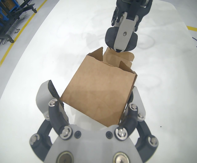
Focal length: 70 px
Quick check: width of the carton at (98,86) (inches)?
3.2 in

